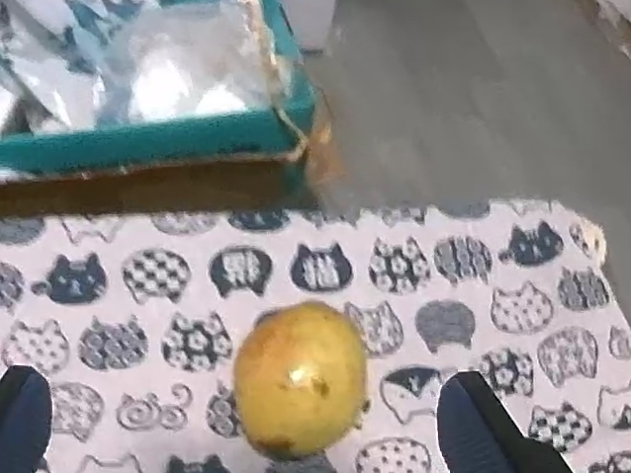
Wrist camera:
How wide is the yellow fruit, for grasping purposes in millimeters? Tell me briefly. A grasp on the yellow fruit requires a jaw opening of about 68 mm.
